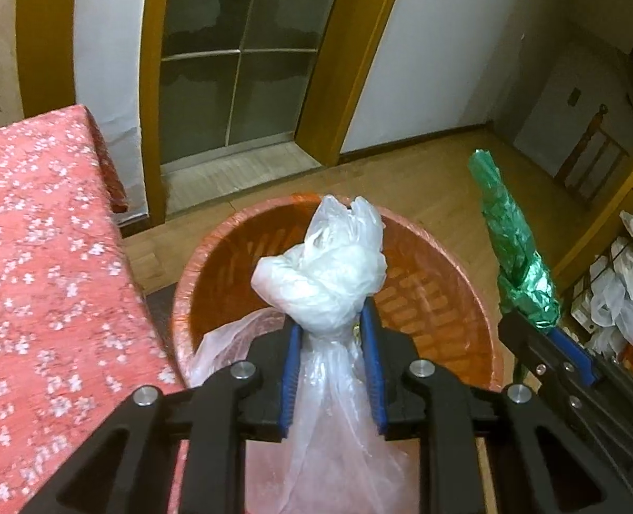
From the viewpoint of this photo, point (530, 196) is 92.7 in away.
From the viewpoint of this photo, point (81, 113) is 12.3 in away.
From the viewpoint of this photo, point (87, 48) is 20.8 in away.
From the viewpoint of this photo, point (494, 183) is 5.7 in away.
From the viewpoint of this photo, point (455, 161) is 88.9 in away.
